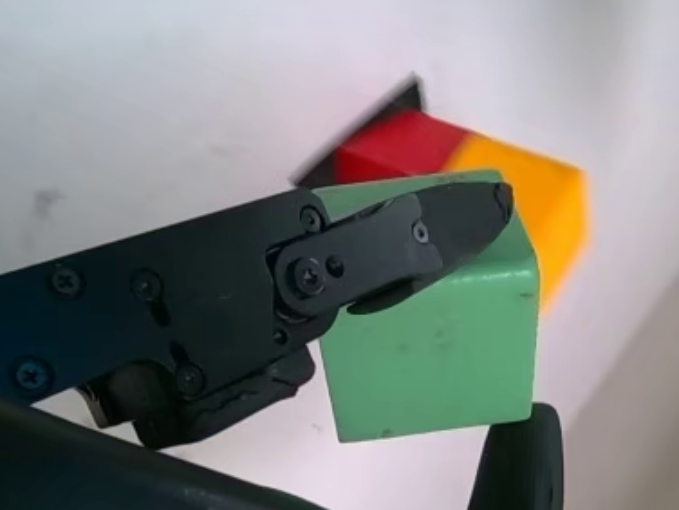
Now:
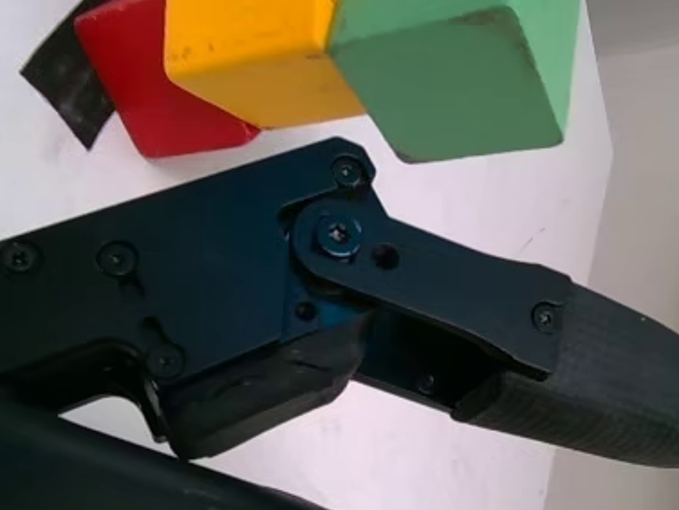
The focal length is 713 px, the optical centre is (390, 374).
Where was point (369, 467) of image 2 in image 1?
[387, 465]
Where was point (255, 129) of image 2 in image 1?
hidden
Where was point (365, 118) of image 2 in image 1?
hidden
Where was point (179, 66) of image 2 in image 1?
hidden
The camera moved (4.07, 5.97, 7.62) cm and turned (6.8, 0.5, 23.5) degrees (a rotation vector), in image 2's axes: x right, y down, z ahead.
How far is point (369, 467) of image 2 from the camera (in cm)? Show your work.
In image 1: (387, 465)
Lens distortion: small
With the camera's turn undone = (387, 465) rotated by (-6.8, -0.5, -23.5) degrees = (436, 545)
Shift in y = 545 − 467 = 78 px
Pixels from centre = 545 − 374 = 171 px
Depth = (focal length × move down − pixels from centre × move ahead) / shift = (713 × 5.97 − 171 × 7.62) / 78 = (4256.61 − 1303.02) / 78 = 2953.59 / 78 = 37.9 cm
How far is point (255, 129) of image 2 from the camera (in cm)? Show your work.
In image 1: hidden, so can't triangulate
Depth ≈ 22.1 cm
